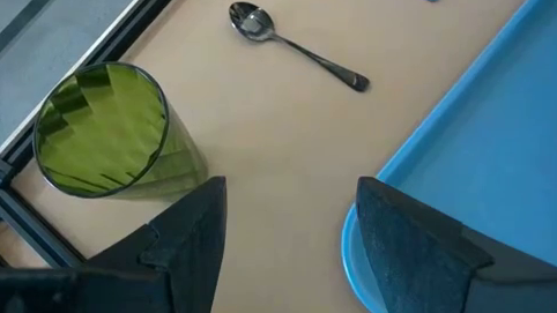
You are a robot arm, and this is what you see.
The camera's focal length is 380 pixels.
[request] Quick one: lateral offset from the jaws to the tray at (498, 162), in meters?
[reply] Roughly 0.21m right for the tray.
[request] Quick one: lateral offset from the jaws to the spoon, in meters?
[reply] Roughly 0.02m left for the spoon.
[request] According to the camera on the gripper, do we move up or down to point at the spoon?
[reply] Shift up.
